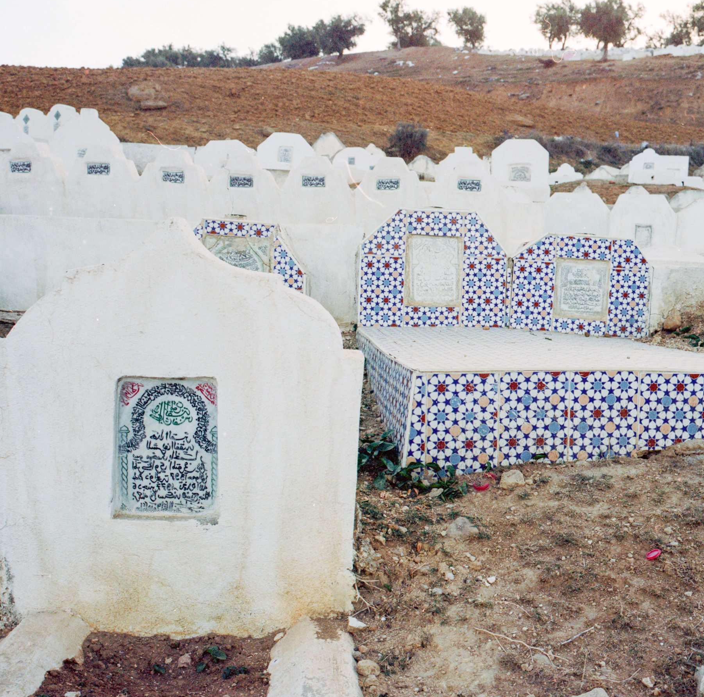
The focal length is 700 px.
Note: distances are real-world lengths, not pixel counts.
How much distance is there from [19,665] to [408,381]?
2.74 metres

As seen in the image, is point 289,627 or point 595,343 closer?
point 289,627

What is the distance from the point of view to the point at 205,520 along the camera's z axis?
2855mm

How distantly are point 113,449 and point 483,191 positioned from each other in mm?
11340

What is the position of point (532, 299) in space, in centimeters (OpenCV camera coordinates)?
(203, -55, 777)

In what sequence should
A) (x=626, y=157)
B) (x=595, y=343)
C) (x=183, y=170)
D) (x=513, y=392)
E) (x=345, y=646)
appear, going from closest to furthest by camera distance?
1. (x=345, y=646)
2. (x=513, y=392)
3. (x=595, y=343)
4. (x=183, y=170)
5. (x=626, y=157)

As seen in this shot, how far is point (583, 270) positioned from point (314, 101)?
28.5 m

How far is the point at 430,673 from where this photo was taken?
8.39 ft

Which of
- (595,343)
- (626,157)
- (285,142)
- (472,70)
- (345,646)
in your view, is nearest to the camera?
(345,646)

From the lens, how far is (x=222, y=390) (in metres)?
2.75

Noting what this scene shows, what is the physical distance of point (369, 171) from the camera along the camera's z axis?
14814 mm

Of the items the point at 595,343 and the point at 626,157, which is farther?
the point at 626,157

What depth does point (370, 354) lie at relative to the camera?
665cm

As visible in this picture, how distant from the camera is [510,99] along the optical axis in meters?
41.5

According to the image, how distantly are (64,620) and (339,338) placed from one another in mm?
1548

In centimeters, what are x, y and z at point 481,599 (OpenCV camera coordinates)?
(55, 107, 295)

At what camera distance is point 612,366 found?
4661mm

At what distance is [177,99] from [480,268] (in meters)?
27.7

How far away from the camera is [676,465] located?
416 centimetres

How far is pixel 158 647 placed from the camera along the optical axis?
2.81m

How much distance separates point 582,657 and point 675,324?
5949mm

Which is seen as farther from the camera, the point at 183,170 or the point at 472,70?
the point at 472,70

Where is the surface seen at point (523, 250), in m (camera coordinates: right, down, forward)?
(1.93, -1.10, 7.78)
